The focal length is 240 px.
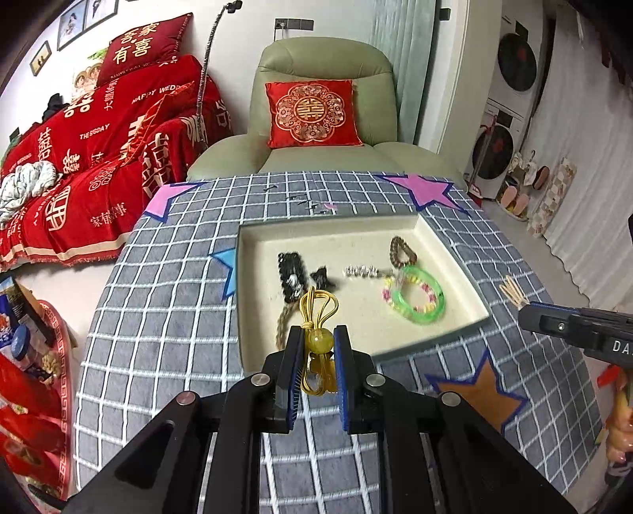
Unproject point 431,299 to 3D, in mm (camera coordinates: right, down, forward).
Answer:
(142, 37, 287)

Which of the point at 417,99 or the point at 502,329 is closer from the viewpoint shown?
the point at 502,329

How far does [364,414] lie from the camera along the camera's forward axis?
0.068 metres

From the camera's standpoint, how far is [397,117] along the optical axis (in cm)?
108.2

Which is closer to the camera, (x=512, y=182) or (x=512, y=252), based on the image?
(x=512, y=252)

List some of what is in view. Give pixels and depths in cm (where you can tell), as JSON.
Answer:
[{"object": "yellow cord ornament", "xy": [319, 312]}, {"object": "red cushion", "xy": [313, 113], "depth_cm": 89.2}]

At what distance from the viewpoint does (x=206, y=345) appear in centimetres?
23.3

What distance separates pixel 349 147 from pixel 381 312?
0.880 m

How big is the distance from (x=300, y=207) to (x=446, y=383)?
1.144ft

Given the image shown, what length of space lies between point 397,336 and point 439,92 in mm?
1317

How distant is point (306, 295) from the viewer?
13.6cm

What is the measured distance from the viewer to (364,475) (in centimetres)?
15.6

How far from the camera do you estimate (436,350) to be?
246mm

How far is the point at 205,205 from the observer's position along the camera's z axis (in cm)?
41.0

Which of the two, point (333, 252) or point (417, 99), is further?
point (417, 99)

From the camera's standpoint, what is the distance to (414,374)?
226mm

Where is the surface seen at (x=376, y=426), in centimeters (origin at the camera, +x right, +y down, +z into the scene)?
(1.8, 5.0, 6.5)

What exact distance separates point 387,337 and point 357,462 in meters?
0.138
